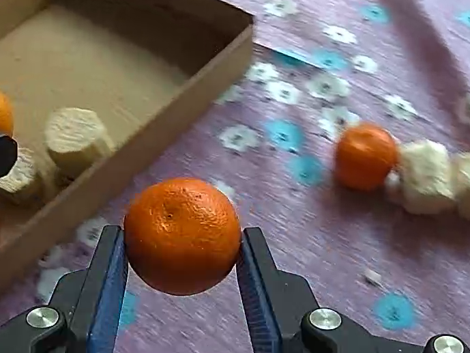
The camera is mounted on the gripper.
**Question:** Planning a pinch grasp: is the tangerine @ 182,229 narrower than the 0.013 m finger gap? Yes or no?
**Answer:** no

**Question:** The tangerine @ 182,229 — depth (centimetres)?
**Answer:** 10.8 cm

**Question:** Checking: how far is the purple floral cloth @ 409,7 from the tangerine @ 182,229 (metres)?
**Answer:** 0.263 m

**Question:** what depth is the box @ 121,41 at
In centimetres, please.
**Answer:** 30.6 cm

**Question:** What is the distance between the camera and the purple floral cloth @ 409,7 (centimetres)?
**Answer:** 26.9 cm

